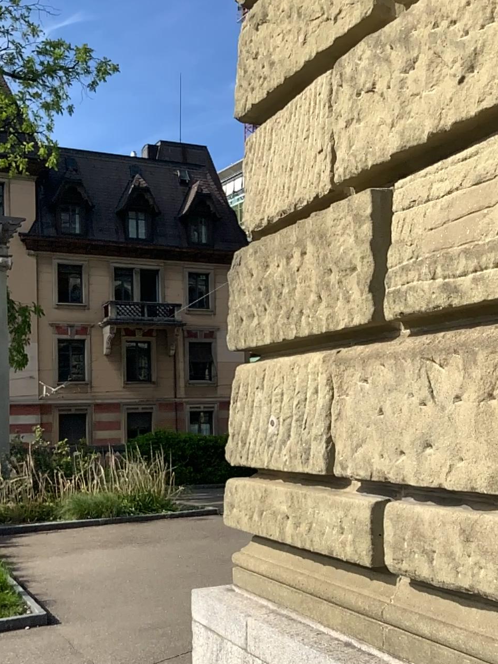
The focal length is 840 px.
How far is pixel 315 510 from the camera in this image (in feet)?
9.66

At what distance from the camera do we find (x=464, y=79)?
2315 millimetres

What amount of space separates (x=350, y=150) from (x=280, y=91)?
0.79 metres

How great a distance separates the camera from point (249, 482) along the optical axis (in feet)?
11.3

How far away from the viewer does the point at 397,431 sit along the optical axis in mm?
2493

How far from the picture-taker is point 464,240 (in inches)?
91.1

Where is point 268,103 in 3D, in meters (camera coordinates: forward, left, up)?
(3.63, -0.09, 0.97)

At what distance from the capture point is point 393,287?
258cm

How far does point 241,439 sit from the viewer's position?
3.48m

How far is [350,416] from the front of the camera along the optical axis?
108 inches

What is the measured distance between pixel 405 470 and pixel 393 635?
0.52 meters

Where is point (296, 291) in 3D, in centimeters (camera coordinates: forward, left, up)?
(315, -18, 15)

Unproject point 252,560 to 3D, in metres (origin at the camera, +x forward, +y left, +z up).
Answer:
(3.39, -0.02, -0.94)

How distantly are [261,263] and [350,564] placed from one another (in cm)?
128

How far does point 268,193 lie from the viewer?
3467 mm
